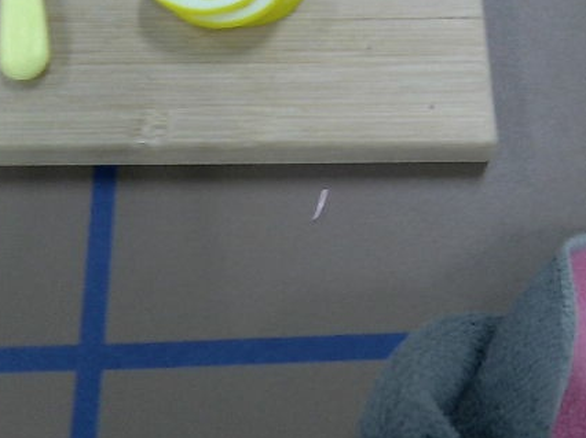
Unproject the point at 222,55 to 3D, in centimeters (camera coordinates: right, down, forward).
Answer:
(-3.1, -7.2, 27.9)

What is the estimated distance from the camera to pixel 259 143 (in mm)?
265

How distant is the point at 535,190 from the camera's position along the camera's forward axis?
0.262 metres

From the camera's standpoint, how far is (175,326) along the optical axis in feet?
0.841

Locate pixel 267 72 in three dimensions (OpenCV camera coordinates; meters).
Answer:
(-0.011, -0.064, 0.275)

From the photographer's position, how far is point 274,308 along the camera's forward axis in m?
0.255

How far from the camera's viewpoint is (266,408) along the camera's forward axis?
24.3 centimetres

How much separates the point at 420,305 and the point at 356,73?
10.2cm

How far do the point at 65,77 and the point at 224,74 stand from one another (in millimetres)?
70

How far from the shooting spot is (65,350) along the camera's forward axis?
0.257m

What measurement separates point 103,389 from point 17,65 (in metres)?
0.142

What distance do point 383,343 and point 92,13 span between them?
0.195m

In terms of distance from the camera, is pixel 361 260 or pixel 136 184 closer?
pixel 361 260

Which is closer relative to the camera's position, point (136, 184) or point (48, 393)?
point (48, 393)

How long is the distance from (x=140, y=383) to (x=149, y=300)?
3.3 centimetres

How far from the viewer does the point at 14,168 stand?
0.941 ft

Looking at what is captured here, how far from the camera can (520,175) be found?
265 millimetres

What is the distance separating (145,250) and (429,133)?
5.02 inches

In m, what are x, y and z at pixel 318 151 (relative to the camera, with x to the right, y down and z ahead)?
(0.011, -0.028, 0.265)

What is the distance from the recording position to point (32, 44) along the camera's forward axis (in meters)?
0.281
